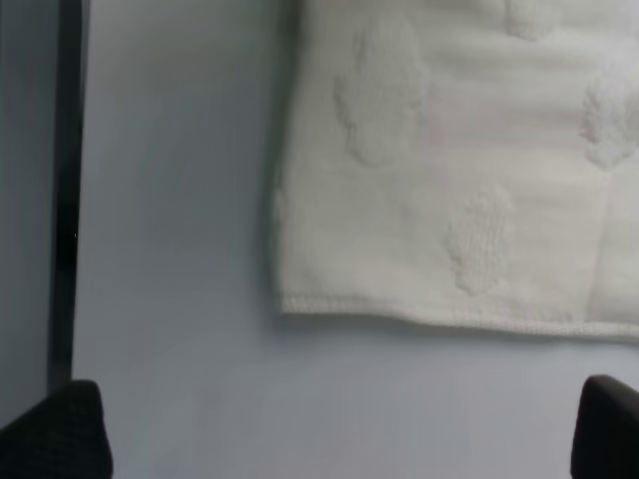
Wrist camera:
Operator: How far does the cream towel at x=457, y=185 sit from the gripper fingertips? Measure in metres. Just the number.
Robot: 0.119
